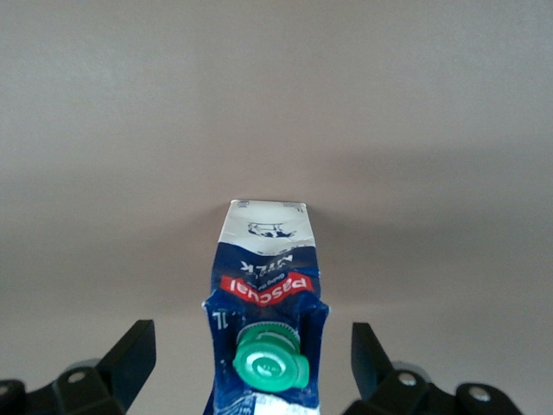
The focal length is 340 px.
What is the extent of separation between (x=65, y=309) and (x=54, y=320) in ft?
0.07

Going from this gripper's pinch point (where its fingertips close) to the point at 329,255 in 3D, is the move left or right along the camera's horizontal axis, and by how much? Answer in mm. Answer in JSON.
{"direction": "right", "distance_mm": 65}

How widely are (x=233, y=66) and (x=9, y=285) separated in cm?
33.2

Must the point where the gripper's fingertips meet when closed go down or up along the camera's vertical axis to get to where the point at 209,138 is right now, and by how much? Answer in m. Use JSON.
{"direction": "up", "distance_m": 0.126}

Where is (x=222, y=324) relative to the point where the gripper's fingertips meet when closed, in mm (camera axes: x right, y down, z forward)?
(-16, -5, -6)

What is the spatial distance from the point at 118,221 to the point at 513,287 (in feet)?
1.42

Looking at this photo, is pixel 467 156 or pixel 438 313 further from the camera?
pixel 438 313

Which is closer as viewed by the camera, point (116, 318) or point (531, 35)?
point (531, 35)

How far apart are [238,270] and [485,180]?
277 mm

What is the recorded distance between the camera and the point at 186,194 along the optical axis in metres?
0.33

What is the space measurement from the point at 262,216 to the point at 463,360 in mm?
313

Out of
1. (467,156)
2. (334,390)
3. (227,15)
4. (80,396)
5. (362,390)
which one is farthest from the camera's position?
(334,390)

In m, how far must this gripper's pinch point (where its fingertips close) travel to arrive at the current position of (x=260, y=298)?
0.02

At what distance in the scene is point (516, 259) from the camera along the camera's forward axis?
36.0 cm

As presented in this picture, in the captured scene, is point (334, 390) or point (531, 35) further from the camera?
point (334, 390)

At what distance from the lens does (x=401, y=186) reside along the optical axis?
0.33m

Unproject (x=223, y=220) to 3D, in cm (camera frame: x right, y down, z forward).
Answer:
(-5.6, 1.1, 34.0)

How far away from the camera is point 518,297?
14.72 inches

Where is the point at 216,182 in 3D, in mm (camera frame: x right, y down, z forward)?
(-61, -26, 329)

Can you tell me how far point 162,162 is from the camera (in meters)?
0.32

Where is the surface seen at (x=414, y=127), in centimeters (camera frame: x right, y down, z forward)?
(12.9, -7.7, 31.7)

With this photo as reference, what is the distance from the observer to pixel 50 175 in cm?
32.4

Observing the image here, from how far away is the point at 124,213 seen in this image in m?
0.34

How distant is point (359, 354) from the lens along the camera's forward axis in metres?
0.13

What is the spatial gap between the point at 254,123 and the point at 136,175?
4.97 inches

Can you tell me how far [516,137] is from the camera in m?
0.32

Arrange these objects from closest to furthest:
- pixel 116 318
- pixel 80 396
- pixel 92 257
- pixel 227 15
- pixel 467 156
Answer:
1. pixel 80 396
2. pixel 227 15
3. pixel 467 156
4. pixel 92 257
5. pixel 116 318
